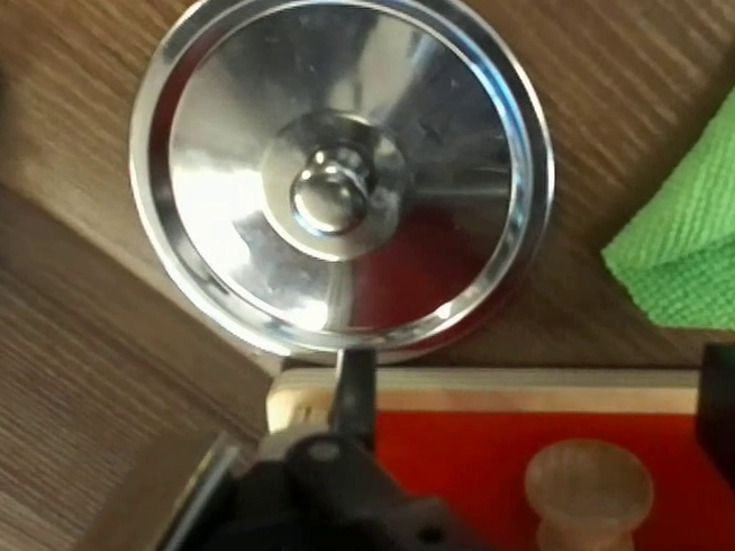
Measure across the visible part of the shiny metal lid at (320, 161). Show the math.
Physical size ≈ 10.0 cm
Edge pixels: (128, 161), (554, 161)
Size in pixels = 554 − 128 = 426 px
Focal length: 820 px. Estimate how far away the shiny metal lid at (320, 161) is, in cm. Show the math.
Distance = focal length × physical size / size in pixels = 820 × 10.0 / 426 = 19.2 cm
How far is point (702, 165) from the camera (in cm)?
17.1
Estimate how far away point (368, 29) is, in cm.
17.7
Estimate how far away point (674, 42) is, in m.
0.17
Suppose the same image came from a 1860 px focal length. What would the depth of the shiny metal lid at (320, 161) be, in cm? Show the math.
Distance = focal length × physical size / size in pixels = 1860 × 10.0 / 426 = 43.7 cm
